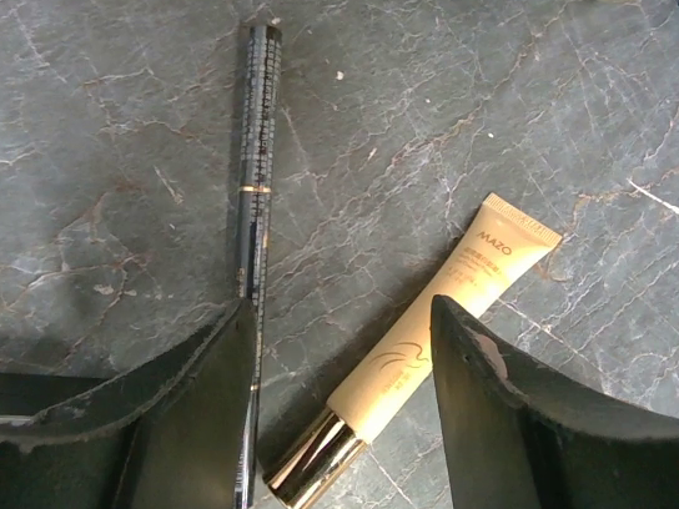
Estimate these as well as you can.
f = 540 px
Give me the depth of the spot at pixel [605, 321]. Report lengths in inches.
roughly 8.9 inches
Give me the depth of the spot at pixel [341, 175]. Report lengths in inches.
roughly 6.9 inches
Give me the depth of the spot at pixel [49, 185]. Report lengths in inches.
roughly 5.6 inches
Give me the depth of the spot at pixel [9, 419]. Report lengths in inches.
roughly 4.9 inches
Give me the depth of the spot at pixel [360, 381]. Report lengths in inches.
roughly 6.5 inches
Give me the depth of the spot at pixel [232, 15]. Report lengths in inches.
roughly 6.3 inches
